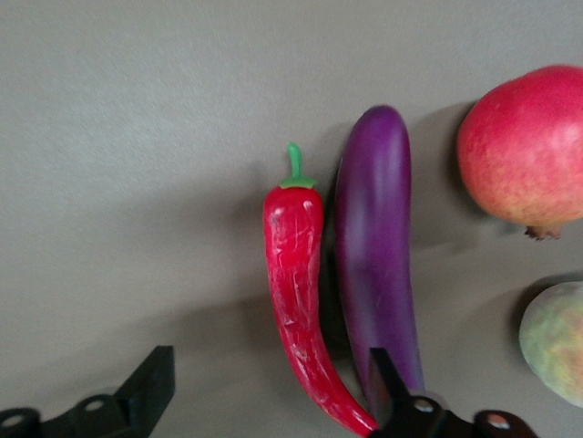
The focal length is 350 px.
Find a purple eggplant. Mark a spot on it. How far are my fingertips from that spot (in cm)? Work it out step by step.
Where the fingertips would meet: at (272, 356), depth ≈ 16.4 cm
Purple eggplant: at (373, 182), depth ≈ 17.0 cm
Ahead = object depth − fingertip depth = 17.0 − 16.4 = 0.6 cm
Right of the fingertips ≈ 4.9 cm
Down from the fingertips ≈ -8.1 cm
Distance = √(ahead² + right² + down²) = √(0.6² + 4.9² + (-8.1)²) = 9.5 cm
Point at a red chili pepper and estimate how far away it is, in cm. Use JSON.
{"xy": [292, 205], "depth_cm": 17.4}
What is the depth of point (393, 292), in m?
0.18
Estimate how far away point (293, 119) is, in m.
0.19
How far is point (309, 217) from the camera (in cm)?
17.6
